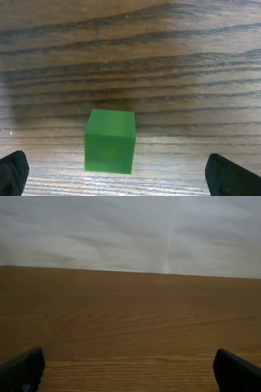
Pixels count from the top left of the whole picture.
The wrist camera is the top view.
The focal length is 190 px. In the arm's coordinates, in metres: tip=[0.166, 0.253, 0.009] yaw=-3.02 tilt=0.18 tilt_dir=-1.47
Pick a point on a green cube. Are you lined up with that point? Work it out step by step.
Green cube: pixel (111, 141)
Going straight down, the gripper lands at: (117, 160)
Offset right in the picture ≈ -0.003 m
Offset up in the picture ≈ 0.012 m
Picture right, in the arm's axes = (cos(yaw), sin(yaw)) = (cos(-3.02), sin(-3.02)) = (-0.993, -0.121)
Picture up, in the arm's axes = (-sin(yaw), cos(yaw)) = (0.121, -0.993)
Move = offset right * picture right + offset up * picture up = -0.003 * (-0.993, -0.121) + 0.012 * (0.121, -0.993) = (0.004, -0.012) m
Goal = tip + move = (0.166, 0.253) + (0.004, -0.012) = (0.170, 0.241) m
Distance to move = sqrt(0.004^2 + (-0.012)^2) = 0.013 m
Lined up (within 0.02 m)? 0.013 < 0.02, so yes
